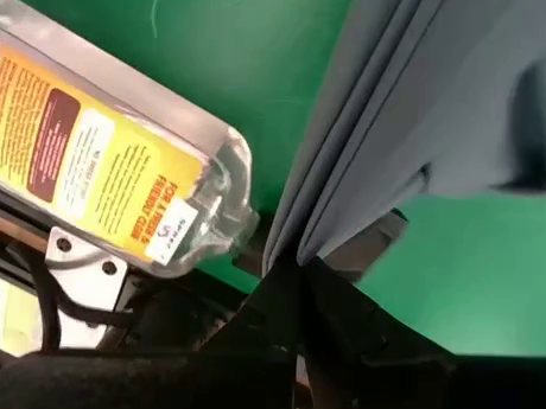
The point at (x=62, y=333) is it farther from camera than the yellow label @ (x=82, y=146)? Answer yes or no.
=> yes
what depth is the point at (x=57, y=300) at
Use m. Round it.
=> ~0.23 m
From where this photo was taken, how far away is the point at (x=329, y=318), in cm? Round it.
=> ~7 cm
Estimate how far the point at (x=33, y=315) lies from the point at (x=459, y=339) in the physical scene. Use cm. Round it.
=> ~31 cm
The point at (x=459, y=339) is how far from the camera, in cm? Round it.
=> ~24 cm
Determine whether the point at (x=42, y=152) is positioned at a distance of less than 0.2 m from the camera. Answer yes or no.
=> yes
